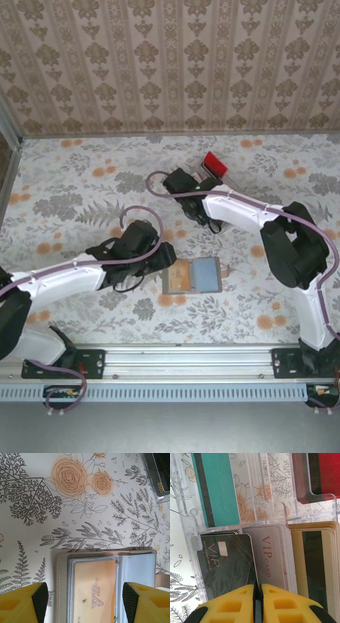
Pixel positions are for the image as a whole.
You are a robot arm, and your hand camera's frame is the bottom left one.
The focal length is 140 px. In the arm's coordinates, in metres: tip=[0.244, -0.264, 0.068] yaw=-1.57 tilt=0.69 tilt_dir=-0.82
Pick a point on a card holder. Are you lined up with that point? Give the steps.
Card holder: pixel (61, 587)
Spot straight below the gripper: (59, 573)
Error right in the image ≈ 0.001 m
Error up in the image ≈ -0.014 m
Image right, in the arm's axes = (cos(yaw), sin(yaw)) = (cos(-1.57), sin(-1.57)) = (0.001, -1.000)
Image up, in the arm's axes = (-sin(yaw), cos(yaw)) = (1.000, 0.001)
Move = error right · image right + error up · image up = 0.001 · (0.001, -1.000) + (-0.014) · (1.000, 0.001) = (-0.014, -0.001) m
Target = tip + move = (0.244, -0.264) + (-0.014, -0.001) = (0.230, -0.265) m
Length of the move = √((-0.014)² + (-0.001)²) = 0.014 m
Lined up (within 0.02 m)? 0.014 < 0.02, so yes
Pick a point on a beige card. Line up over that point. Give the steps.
Beige card: pixel (92, 587)
Spot straight below the gripper: (59, 573)
Error right in the image ≈ 0.035 m
Error up in the image ≈ -0.020 m
Image right, in the arm's axes = (cos(yaw), sin(yaw)) = (cos(-1.57), sin(-1.57)) = (0.001, -1.000)
Image up, in the arm's axes = (-sin(yaw), cos(yaw)) = (1.000, 0.001)
Move = error right · image right + error up · image up = 0.035 · (0.001, -1.000) + (-0.020) · (1.000, 0.001) = (-0.020, -0.035) m
Target = tip + move = (0.244, -0.264) + (-0.020, -0.035) = (0.224, -0.299) m
Length of the move = √((-0.020)² + (-0.035)²) = 0.040 m
Lined up before the move (within 0.02 m)? 0.040 ≥ 0.02, so no
